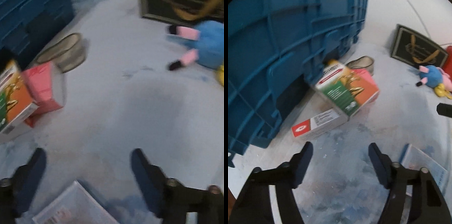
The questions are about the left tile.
- Estimate how far from the lens pixel (190, 83) is. Report lengths in m. Tell me briefly.
- Its depth is about 0.264 metres.
- Does the pink box at pixel (40, 85) sit beyond the 0.31 metres mark from the camera? (Y/N)
- N.
- Could you work out the distance between pixel (190, 83) and the pink box at pixel (40, 85) (m)? Tell me briefly.
- I'd say 0.267 metres.
- Let me know whether pixel (114, 148) is farther from the camera than 0.13 metres. (Y/N)
- Y.
- Range to pixel (177, 99) (m)? Tell me briefly.
- Around 0.253 metres.
